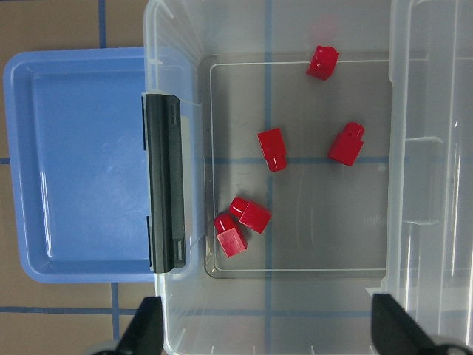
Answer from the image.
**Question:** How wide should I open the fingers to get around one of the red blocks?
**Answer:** ~3.2 cm.

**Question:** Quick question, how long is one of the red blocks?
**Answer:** ~5.7 cm.

